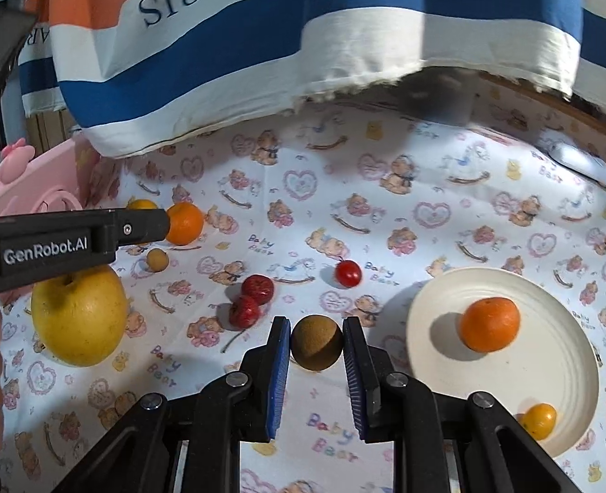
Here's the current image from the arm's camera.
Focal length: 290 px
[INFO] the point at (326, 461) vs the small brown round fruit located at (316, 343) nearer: the small brown round fruit located at (316, 343)
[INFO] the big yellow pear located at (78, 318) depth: 144 millimetres
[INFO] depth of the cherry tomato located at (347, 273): 251 millimetres
